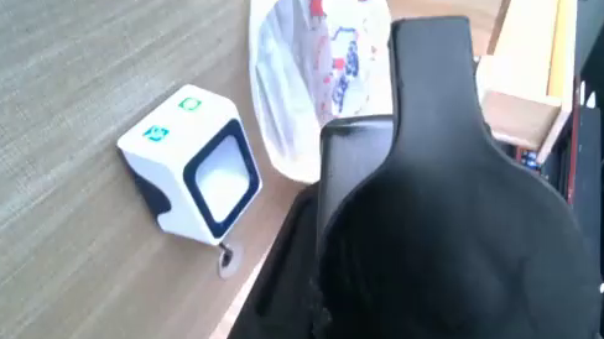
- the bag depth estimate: 0.570 meters
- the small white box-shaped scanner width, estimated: 0.103 meters
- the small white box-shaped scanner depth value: 0.323 meters
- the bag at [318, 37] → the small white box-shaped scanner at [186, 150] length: 0.330 meters
